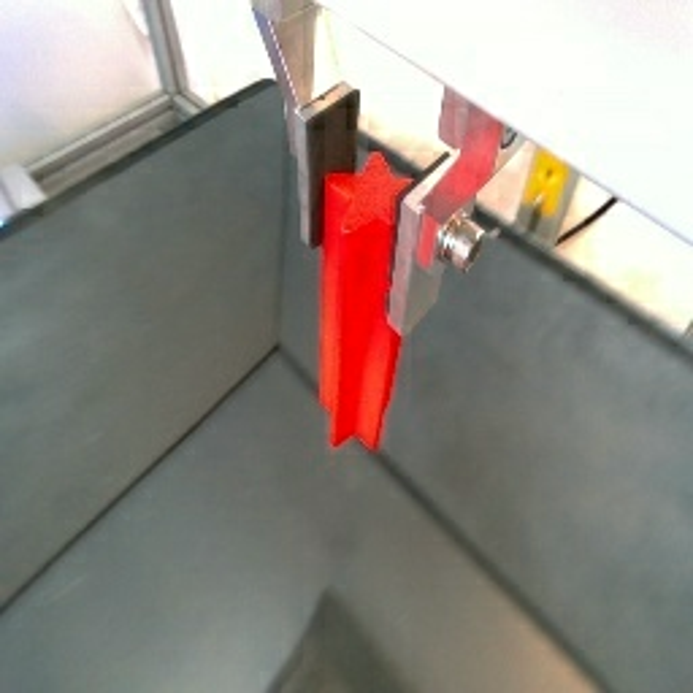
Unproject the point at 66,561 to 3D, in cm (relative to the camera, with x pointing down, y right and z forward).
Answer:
(15.2, -25.9, 40.0)

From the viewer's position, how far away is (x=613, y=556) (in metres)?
0.342

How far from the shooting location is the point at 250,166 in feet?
1.636

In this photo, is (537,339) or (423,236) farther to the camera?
(537,339)

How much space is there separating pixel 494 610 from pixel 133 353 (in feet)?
1.294

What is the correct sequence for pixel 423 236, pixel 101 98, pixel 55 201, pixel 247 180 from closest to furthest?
pixel 423 236, pixel 55 201, pixel 247 180, pixel 101 98

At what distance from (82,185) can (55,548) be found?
264mm

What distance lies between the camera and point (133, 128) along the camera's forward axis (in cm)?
84.5

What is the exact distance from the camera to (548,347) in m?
0.372

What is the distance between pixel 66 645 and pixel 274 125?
455 mm

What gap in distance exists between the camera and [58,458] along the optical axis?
398mm

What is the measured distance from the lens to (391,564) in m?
0.399

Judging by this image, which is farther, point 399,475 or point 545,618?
point 399,475

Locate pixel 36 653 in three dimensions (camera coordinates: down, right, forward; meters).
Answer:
(0.197, -0.260, 0.363)

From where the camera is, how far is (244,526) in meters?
0.417

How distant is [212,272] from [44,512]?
239 millimetres

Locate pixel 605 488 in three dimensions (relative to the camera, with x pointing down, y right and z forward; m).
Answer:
(0.086, 0.220, 0.347)

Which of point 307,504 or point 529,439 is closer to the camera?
point 529,439

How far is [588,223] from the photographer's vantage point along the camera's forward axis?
430 millimetres

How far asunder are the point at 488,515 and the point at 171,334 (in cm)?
34.8

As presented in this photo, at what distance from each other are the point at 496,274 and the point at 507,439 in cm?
11.5

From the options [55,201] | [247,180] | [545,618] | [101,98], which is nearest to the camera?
[545,618]

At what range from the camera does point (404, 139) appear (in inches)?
21.69
